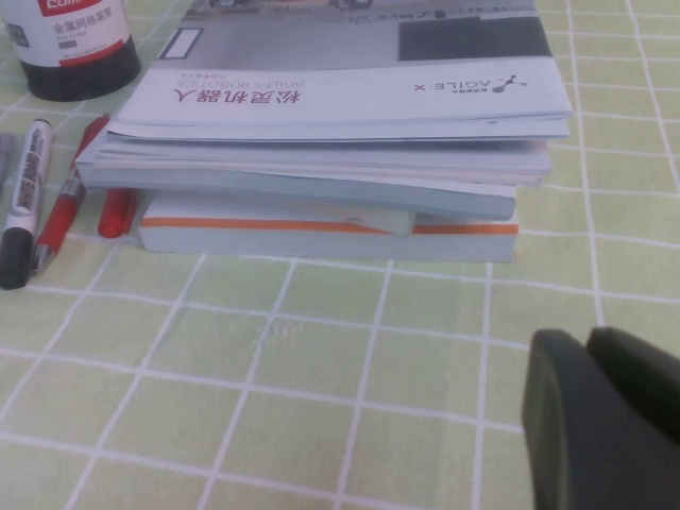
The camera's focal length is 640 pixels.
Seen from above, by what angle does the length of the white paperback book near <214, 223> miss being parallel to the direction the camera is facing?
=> 81°
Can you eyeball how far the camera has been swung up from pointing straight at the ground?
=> 48°
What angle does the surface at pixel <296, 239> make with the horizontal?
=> 83°
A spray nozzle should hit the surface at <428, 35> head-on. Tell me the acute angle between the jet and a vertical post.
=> 2°
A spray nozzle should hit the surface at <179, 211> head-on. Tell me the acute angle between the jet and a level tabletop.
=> 65°
